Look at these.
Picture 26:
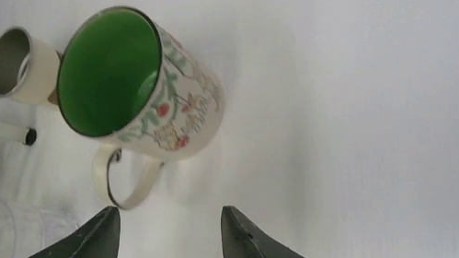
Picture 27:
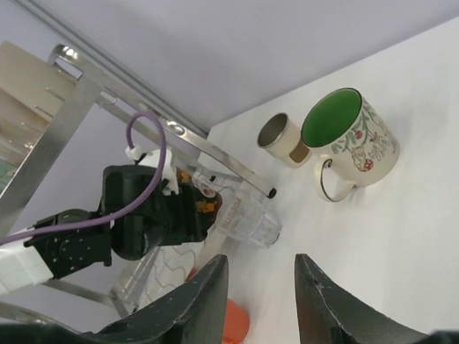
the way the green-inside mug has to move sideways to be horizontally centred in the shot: left.
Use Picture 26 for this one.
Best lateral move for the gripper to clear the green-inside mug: right.
